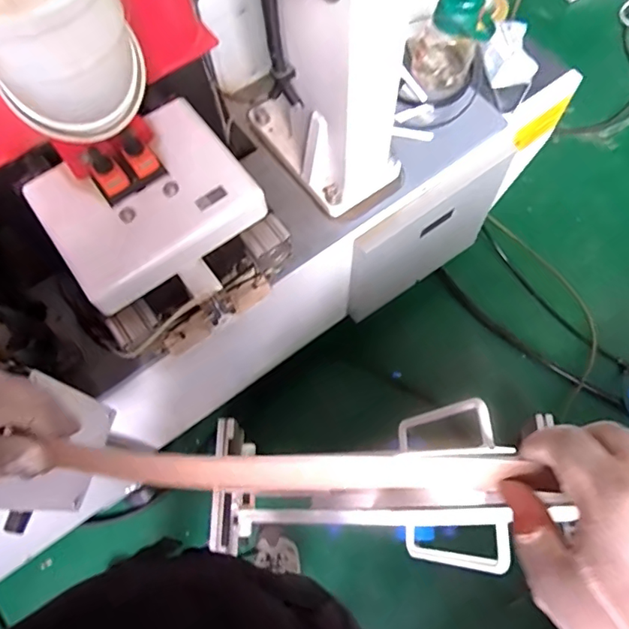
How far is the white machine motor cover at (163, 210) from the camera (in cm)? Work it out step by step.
Endpoints: (61, 257), (232, 153)
Real size ≈ 28.2 cm
Apparent size = √((232 − 61)² + (257 − 153)²) = 200 px
Focal length ≈ 520 px
Distance from the camera = focal length × real size ÷ apparent size = 520 × 28.2 ÷ 200 = 73.3 cm
